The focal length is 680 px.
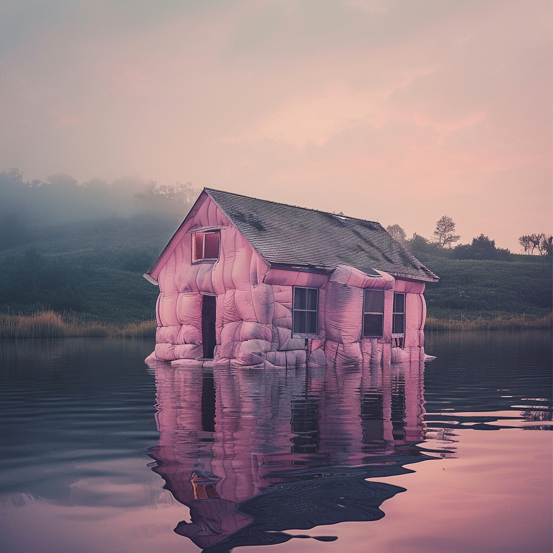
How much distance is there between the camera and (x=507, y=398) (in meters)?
11.4

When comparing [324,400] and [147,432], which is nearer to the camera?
[147,432]

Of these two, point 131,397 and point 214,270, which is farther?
point 214,270

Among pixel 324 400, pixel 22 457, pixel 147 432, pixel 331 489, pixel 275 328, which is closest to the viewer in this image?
pixel 331 489

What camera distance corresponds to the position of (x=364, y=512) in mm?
4383

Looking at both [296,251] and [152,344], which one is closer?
[296,251]

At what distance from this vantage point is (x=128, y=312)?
189 ft

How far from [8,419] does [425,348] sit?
23.2 metres

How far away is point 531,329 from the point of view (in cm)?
4988

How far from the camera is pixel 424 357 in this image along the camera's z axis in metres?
23.8

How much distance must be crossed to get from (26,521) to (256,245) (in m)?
14.9

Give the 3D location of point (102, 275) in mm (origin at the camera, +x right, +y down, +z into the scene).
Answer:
(-17669, -82, 68938)

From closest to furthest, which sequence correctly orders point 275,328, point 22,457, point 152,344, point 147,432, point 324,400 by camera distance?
point 22,457
point 147,432
point 324,400
point 275,328
point 152,344

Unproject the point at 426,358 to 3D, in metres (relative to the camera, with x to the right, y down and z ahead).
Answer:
(5.18, 2.84, 23.34)

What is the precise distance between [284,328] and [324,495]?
14.6 meters

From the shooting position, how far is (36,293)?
57.8 metres

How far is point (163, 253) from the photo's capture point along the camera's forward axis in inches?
865

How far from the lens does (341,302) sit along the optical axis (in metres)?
20.2

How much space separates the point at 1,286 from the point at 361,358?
150ft

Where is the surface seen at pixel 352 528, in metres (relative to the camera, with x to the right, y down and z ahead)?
(0.46, 1.52, 4.07)

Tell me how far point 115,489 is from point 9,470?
4.54 feet

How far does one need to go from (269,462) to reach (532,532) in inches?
94.4

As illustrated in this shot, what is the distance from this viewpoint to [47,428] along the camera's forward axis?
8352 millimetres
